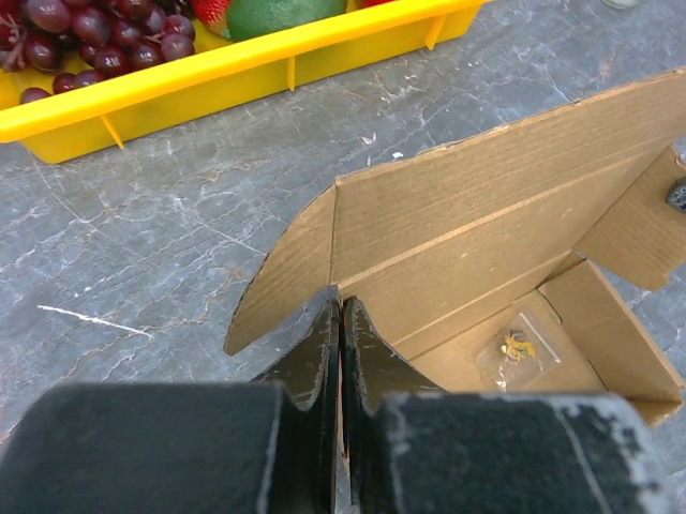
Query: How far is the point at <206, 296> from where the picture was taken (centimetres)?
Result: 26.6
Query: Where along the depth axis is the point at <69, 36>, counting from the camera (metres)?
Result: 0.269
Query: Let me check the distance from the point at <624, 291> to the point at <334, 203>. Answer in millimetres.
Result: 300
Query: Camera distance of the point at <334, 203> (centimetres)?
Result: 10.5
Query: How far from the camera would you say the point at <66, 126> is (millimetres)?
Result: 243
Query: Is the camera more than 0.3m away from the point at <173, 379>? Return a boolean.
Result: False
